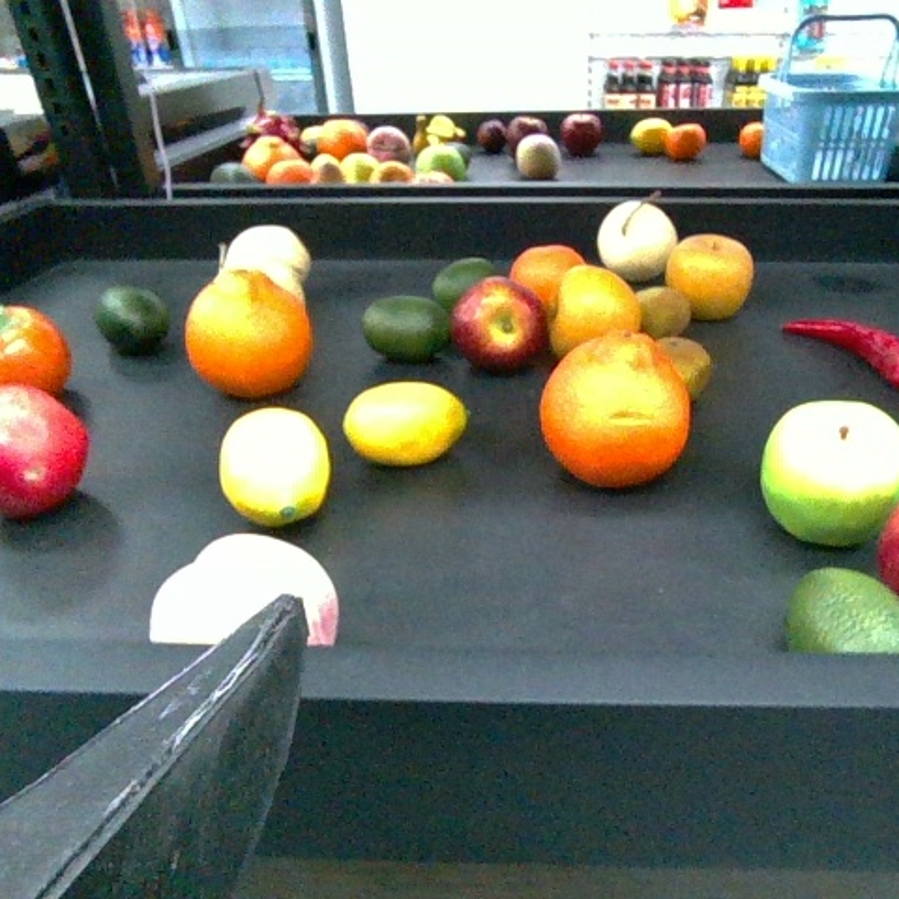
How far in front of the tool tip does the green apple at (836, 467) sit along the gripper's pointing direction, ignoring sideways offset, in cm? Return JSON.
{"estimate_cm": 27.6}

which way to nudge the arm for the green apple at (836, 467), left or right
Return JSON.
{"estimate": "right"}

